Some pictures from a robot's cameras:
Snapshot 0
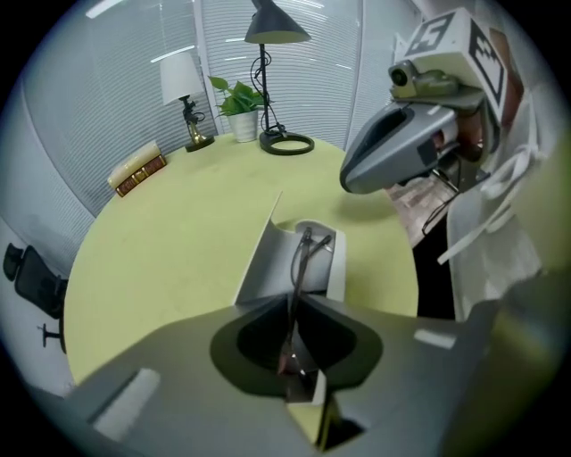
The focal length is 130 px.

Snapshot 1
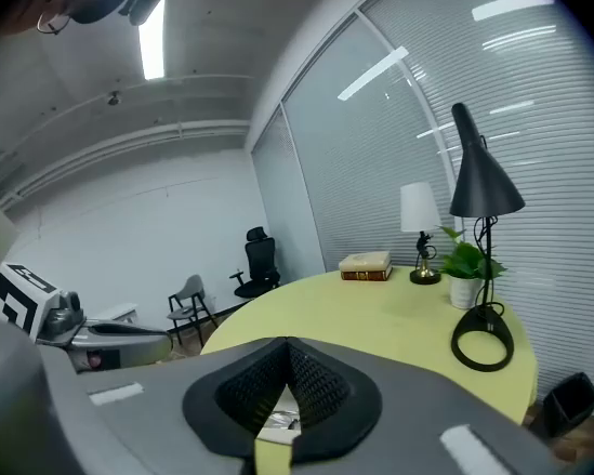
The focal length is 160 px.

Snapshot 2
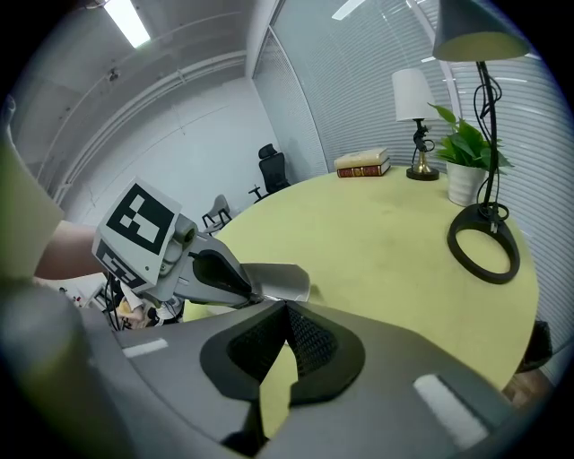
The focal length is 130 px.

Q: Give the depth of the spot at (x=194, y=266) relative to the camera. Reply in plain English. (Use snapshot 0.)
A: The depth is 6 in.
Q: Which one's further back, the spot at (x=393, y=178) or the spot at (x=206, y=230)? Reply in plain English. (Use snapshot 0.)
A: The spot at (x=206, y=230) is further away.
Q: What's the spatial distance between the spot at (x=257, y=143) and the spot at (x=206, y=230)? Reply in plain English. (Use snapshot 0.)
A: It comes to 14 in.
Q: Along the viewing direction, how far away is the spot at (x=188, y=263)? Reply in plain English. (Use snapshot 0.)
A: 6 in.
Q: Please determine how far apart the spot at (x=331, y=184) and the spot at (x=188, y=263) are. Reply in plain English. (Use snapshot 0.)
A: It's about 10 in.
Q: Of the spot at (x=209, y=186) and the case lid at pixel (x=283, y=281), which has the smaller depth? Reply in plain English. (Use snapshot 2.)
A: Closer: the case lid at pixel (x=283, y=281)
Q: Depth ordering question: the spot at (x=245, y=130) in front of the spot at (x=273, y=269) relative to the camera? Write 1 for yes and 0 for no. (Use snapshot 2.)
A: 0
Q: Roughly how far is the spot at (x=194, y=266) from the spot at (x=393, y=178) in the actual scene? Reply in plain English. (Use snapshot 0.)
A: Estimated: 9 in.
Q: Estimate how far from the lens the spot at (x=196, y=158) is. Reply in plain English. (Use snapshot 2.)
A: 72 in or so.
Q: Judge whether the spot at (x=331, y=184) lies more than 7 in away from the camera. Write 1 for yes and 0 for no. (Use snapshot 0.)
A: 1
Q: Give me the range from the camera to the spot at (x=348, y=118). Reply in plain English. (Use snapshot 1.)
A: I'd say 37 in.
